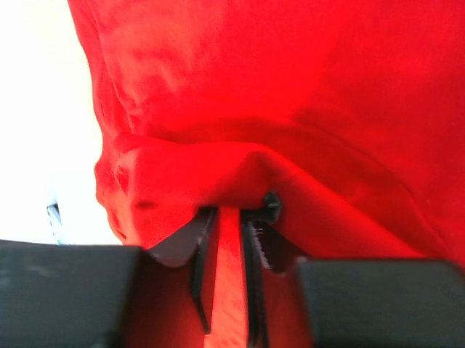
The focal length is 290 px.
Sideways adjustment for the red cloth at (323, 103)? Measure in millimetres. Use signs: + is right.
34
